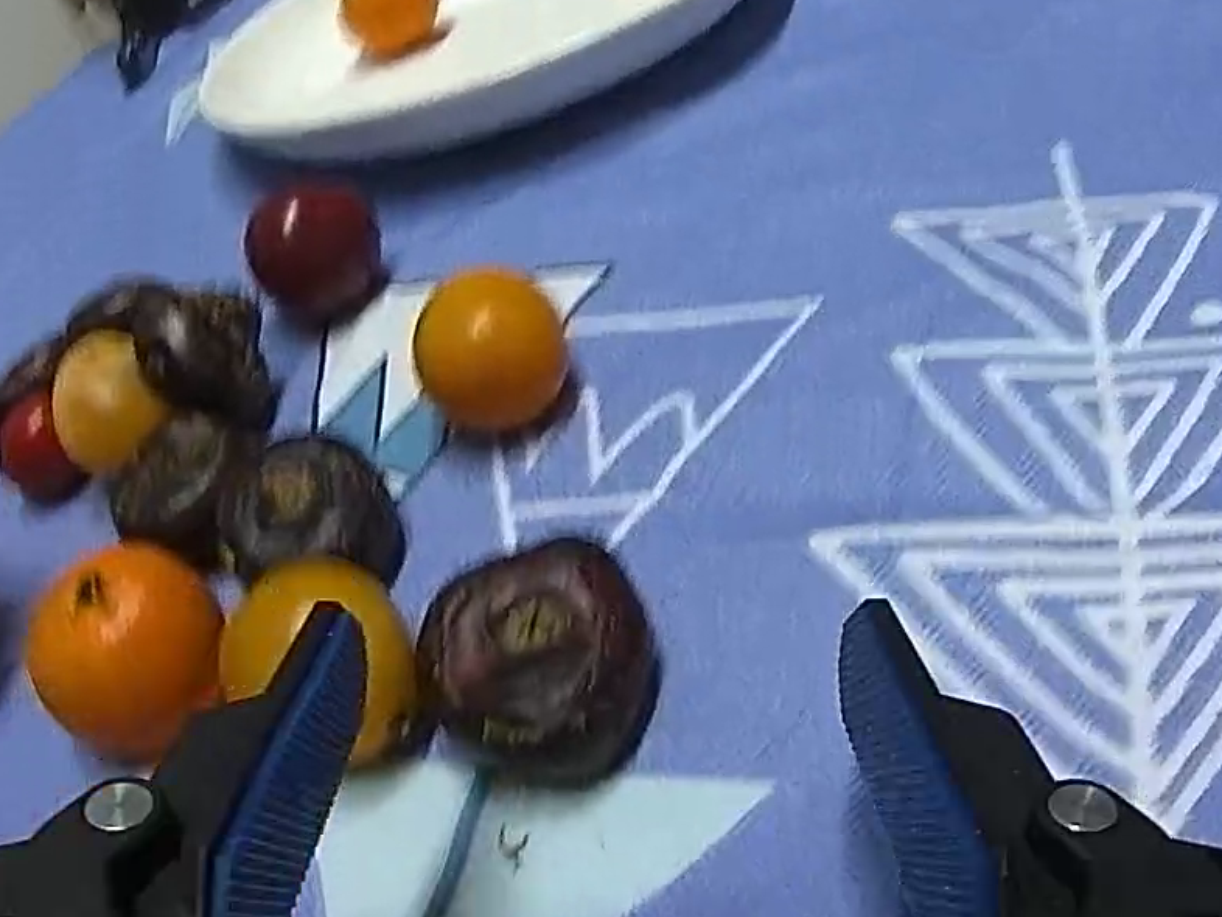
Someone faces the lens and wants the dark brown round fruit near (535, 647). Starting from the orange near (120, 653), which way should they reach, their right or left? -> left
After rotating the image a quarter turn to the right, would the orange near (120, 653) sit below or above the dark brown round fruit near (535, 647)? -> above
